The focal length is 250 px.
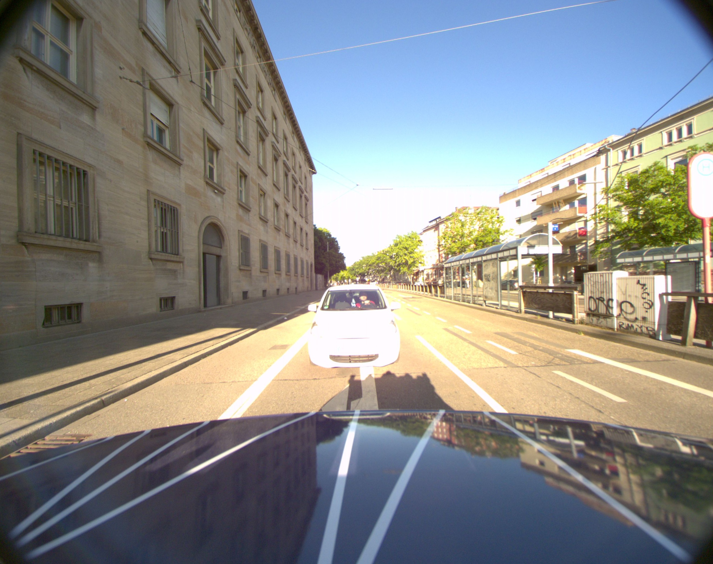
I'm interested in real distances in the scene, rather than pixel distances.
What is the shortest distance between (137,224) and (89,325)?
138 inches

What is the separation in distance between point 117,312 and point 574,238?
134 ft

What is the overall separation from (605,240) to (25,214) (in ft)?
120

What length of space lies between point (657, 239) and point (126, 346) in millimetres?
34305

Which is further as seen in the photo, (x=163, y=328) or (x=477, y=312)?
(x=477, y=312)

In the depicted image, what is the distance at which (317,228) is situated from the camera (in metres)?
60.4

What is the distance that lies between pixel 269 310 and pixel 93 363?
353 inches

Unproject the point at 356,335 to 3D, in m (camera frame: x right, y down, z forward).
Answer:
(-0.03, 0.84, 4.15)

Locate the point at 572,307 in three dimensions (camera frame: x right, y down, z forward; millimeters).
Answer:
(6086, 637, 7116)

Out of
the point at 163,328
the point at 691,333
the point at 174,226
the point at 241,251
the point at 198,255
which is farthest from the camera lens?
the point at 241,251

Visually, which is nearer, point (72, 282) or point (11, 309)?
point (11, 309)

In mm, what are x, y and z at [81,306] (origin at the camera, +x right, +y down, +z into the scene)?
(-7418, 588, 6715)

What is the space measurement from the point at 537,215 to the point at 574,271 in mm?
9758

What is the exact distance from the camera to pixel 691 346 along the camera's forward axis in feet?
15.2

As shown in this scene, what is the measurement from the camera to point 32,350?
566 cm

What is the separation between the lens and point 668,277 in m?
14.3

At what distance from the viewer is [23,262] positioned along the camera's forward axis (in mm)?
5573

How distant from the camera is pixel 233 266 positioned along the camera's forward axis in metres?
14.7

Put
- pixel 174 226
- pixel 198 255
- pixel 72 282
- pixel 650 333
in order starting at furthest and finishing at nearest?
pixel 198 255
pixel 174 226
pixel 72 282
pixel 650 333

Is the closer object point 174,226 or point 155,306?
point 155,306

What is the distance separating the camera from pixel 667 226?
1850 centimetres

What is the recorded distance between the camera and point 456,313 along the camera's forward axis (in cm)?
1194

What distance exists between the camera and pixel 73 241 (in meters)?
6.77
